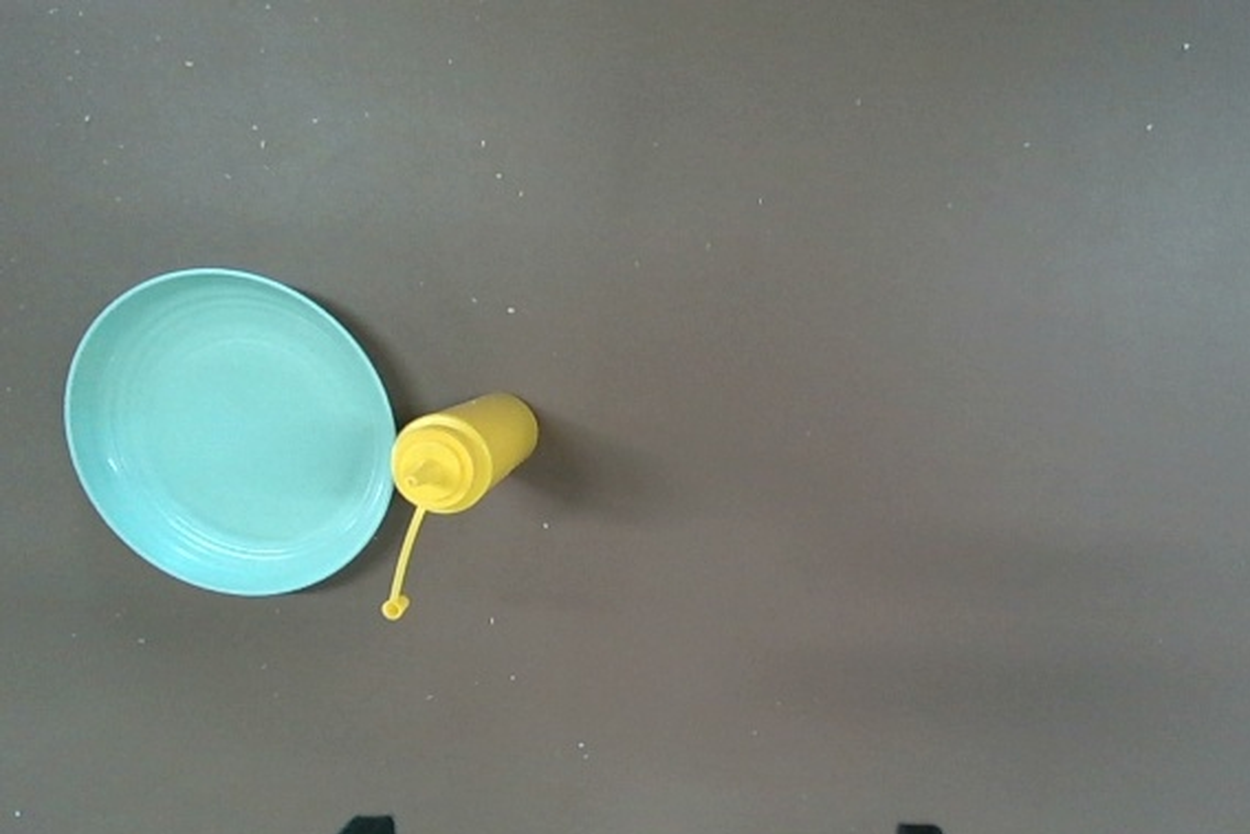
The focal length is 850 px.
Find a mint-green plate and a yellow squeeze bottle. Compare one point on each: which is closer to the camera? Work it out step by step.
Mint-green plate: pixel (227, 417), depth ≈ 52.7 cm
Yellow squeeze bottle: pixel (456, 452), depth ≈ 38.8 cm
Compare the depths: 38.8 < 52.7
Answer: yellow squeeze bottle
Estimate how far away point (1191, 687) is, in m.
0.58
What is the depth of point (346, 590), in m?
0.56
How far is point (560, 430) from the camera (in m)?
0.54
